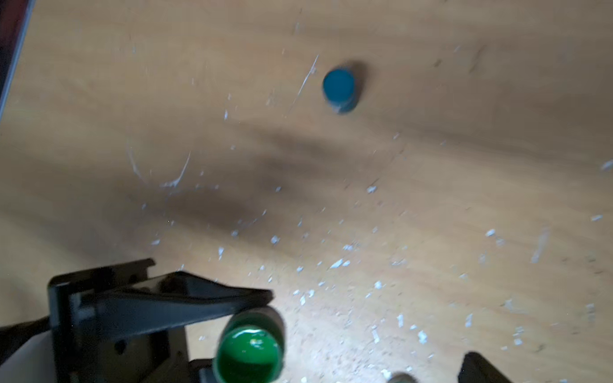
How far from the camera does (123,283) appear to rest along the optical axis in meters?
0.17

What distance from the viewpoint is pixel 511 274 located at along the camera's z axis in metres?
0.27

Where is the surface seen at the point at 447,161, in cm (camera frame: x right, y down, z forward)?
(13.9, -2.7, 29.2)

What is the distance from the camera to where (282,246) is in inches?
12.95

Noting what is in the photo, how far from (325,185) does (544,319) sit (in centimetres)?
23.2

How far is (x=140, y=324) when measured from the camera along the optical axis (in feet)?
0.49

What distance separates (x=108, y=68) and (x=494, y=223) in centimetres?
50.3

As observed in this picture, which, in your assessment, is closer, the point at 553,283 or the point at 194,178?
the point at 553,283

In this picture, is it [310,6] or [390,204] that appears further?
[310,6]

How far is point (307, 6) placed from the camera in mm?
349

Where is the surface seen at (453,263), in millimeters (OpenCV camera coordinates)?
(142, 65, 282)

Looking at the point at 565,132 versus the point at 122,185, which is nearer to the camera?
the point at 565,132

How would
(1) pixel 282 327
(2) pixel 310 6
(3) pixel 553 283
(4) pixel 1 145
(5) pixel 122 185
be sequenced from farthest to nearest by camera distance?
(4) pixel 1 145 → (5) pixel 122 185 → (2) pixel 310 6 → (3) pixel 553 283 → (1) pixel 282 327

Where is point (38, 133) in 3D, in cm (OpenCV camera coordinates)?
(-38.0, -7.6, 44.1)

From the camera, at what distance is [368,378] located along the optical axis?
0.958 feet

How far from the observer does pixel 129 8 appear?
42.0 cm

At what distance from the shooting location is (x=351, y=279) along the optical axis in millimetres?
306

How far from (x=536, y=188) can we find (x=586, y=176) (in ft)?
0.13

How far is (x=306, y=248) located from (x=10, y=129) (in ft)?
1.56

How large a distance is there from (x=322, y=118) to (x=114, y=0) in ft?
1.13

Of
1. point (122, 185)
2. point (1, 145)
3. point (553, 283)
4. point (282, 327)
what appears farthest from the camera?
point (1, 145)

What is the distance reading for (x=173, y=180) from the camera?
374 millimetres

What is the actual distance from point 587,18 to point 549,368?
30.1cm
